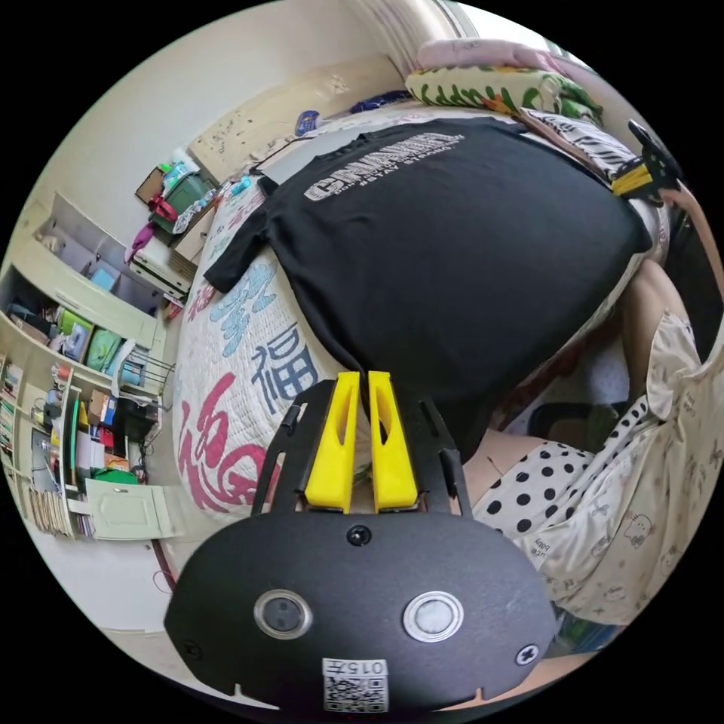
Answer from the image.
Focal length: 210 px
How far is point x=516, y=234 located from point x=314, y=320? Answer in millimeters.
312
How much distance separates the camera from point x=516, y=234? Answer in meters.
0.212
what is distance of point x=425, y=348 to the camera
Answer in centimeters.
21.7
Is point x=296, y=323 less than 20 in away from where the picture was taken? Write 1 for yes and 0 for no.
1
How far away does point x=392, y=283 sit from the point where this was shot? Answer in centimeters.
25.4
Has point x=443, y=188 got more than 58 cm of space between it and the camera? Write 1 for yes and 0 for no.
0
